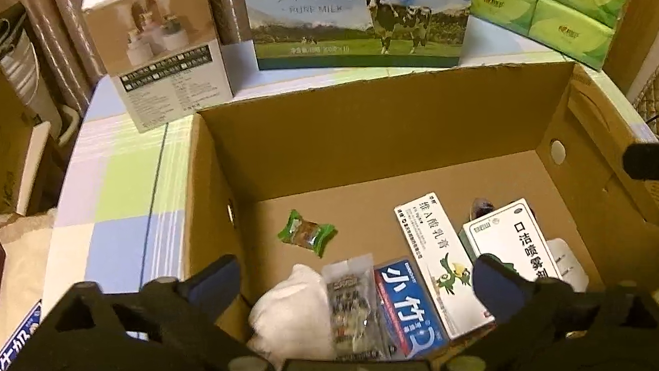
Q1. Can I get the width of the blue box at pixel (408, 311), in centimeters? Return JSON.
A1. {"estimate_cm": 3.3}

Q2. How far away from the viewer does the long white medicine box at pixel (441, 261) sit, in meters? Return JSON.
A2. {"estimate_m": 0.288}

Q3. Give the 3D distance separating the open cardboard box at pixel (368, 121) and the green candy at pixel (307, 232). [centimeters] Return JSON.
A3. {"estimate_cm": 11.2}

